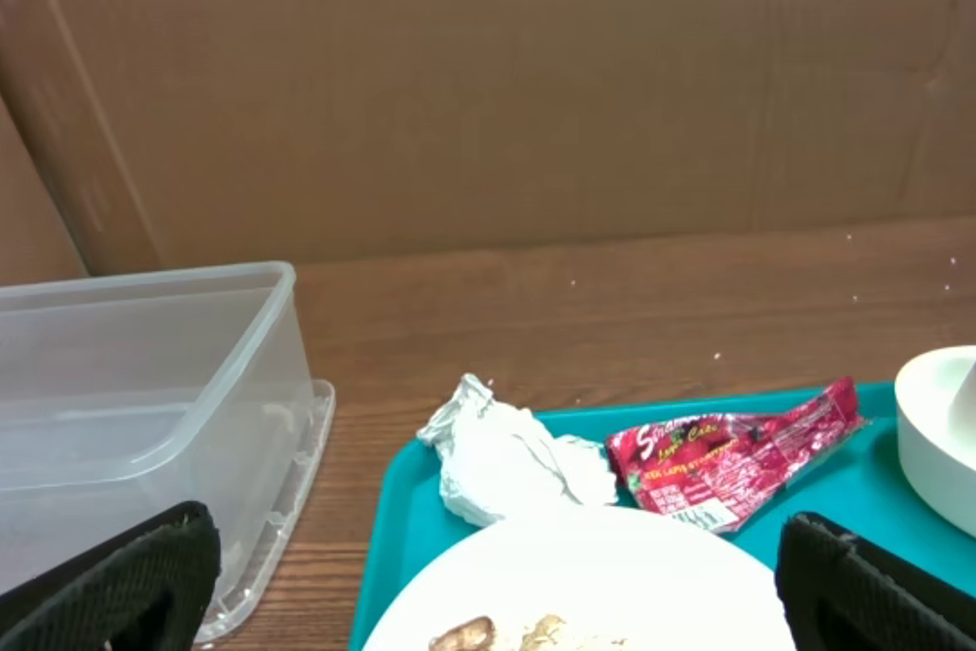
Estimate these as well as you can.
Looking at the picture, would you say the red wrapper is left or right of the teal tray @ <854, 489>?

Left

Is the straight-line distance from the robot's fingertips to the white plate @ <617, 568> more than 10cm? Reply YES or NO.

YES

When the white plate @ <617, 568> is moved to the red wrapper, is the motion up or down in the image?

Up

